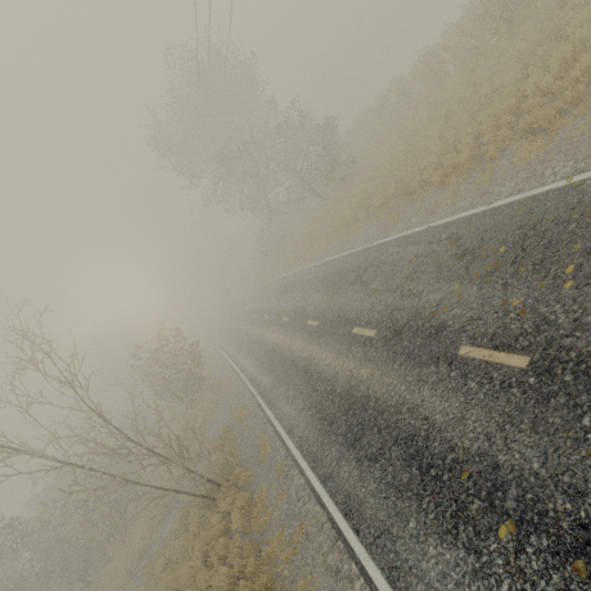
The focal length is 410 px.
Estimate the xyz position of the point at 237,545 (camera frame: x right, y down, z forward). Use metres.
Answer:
(-1.52, 6.56, 10.93)

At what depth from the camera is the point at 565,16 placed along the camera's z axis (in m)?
11.7

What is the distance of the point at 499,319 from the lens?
6538 millimetres

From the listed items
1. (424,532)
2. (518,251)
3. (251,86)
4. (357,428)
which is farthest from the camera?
(251,86)

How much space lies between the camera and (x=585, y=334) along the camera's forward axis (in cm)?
497

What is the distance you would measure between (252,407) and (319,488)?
9152mm

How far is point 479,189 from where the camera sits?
10.5 m

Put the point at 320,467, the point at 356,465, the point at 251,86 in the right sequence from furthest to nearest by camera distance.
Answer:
the point at 251,86 → the point at 320,467 → the point at 356,465

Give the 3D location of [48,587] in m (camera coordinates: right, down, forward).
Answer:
(-14.36, 17.02, 24.65)

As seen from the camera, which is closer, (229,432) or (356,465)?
(356,465)

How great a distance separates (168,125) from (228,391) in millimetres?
20184

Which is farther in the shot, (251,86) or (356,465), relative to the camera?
(251,86)

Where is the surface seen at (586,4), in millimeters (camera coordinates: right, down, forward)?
(8229, -8218, 11243)

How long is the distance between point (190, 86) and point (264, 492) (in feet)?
89.8

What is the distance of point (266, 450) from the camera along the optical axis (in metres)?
13.1

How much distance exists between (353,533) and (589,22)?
43.2 feet

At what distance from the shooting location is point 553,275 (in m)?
6.05

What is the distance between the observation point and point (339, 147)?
1087 inches

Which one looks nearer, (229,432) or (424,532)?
(424,532)
